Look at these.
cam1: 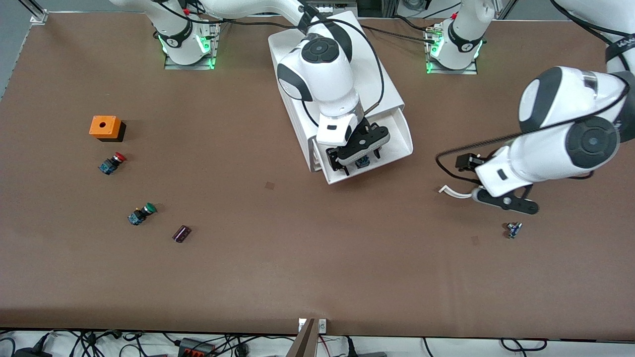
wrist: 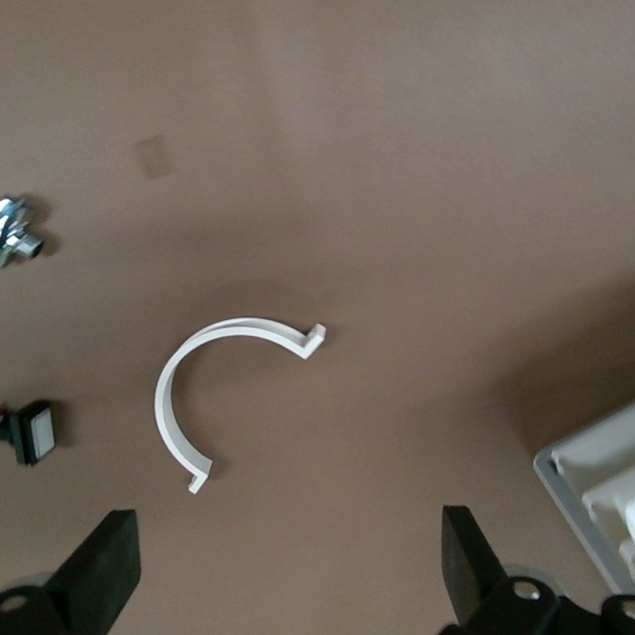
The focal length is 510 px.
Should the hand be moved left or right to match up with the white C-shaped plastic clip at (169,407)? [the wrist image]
To center on the white C-shaped plastic clip at (169,407), the arm must translate left.
